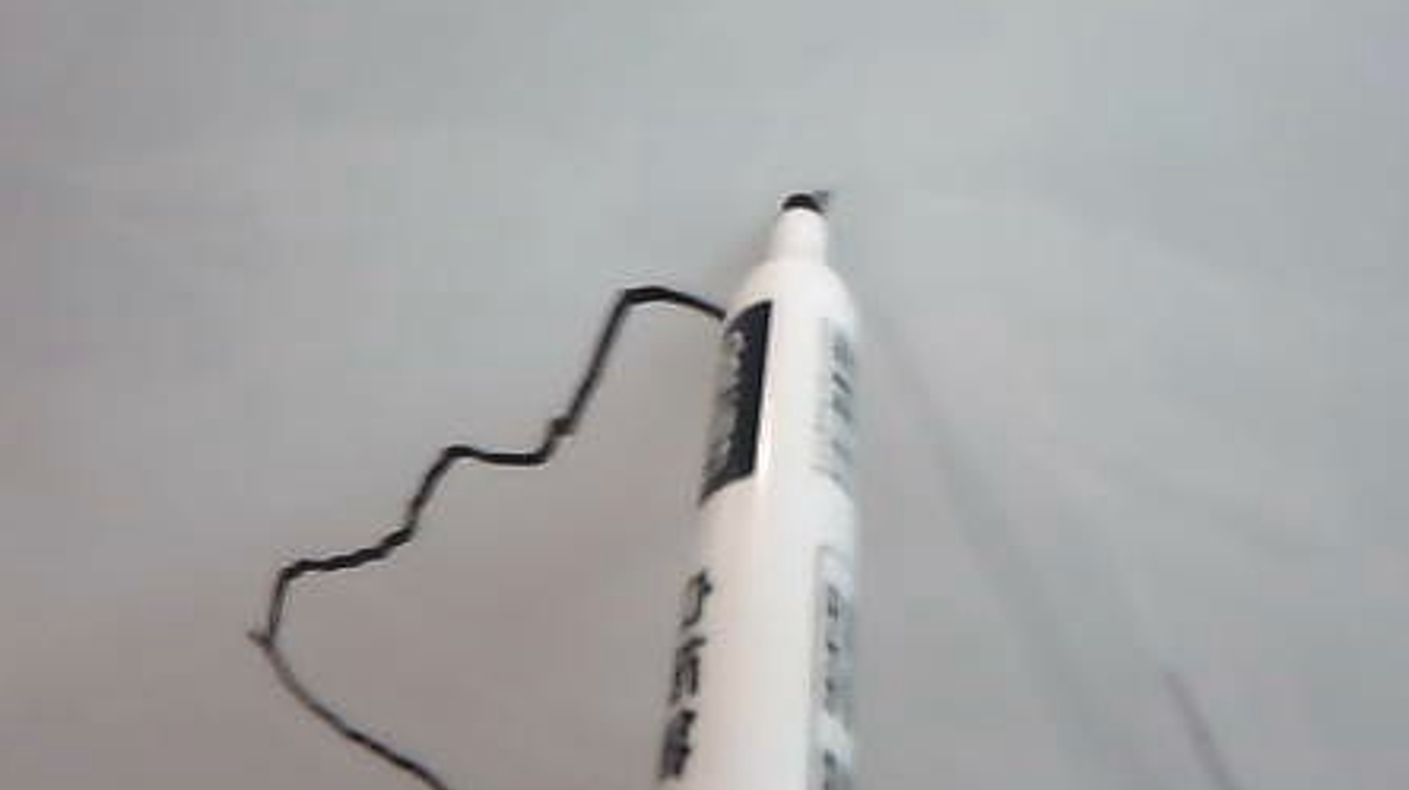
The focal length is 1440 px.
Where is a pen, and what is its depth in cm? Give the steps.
Location: (760, 607)
Edges: (684, 619), (852, 632)
Span in the image = sqrt((852 - 684)^2 + (632 - 619)^2) = 169 px
Real span: about 1.3 cm
Depth = focal length * real span / span in the image = 1440 * 1.3 / 169 = 11.1 cm
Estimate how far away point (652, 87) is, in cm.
19.8
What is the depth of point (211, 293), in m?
0.259
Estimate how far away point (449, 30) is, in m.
0.216
